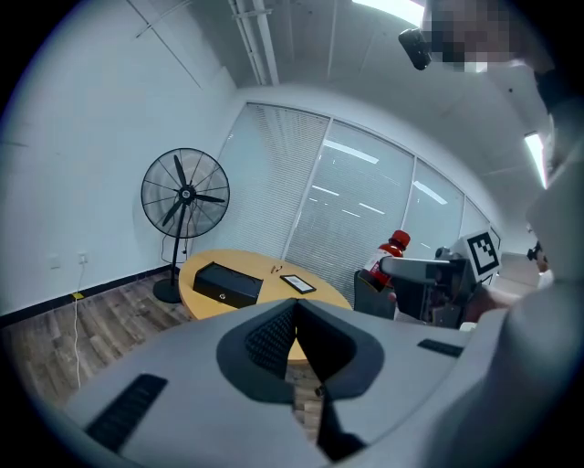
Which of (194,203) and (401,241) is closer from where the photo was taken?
(401,241)

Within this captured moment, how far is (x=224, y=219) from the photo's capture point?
139.1 centimetres

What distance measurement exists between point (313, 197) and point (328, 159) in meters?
0.44

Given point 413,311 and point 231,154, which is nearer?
point 413,311

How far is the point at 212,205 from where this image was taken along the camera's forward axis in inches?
46.35

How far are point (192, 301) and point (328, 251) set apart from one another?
1.18 m

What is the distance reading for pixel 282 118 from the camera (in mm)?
1312

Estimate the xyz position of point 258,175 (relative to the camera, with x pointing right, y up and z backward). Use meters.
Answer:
(-0.374, 0.599, -1.353)

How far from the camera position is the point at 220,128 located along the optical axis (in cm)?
130.3

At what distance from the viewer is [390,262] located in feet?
0.56

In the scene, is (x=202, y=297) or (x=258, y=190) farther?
(x=258, y=190)

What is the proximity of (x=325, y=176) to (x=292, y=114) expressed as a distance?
2.858ft

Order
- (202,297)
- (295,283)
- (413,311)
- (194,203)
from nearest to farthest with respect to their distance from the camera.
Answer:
(413,311) < (202,297) < (295,283) < (194,203)

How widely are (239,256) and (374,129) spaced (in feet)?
6.33

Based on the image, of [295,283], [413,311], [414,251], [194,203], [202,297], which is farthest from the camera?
[414,251]

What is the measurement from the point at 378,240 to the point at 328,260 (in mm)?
553

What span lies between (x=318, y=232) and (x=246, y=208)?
765 millimetres

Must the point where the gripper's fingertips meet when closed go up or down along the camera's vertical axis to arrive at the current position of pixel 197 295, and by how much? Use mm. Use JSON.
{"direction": "down", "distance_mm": 169}

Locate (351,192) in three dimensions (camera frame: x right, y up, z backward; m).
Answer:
(0.573, 0.410, -1.294)

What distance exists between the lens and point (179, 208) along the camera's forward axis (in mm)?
1033

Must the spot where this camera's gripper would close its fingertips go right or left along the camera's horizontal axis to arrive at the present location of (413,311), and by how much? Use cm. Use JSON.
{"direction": "right", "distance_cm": 17.4}

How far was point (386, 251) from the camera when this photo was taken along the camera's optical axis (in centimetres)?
18.8

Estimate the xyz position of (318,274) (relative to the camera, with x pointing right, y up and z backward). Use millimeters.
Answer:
(236, -417, -1346)

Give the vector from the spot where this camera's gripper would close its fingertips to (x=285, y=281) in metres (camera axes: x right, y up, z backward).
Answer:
(-0.067, -0.252, -0.724)

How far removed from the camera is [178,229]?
1064 mm

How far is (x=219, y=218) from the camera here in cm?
120.5

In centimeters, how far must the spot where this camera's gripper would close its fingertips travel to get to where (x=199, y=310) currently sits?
43.6
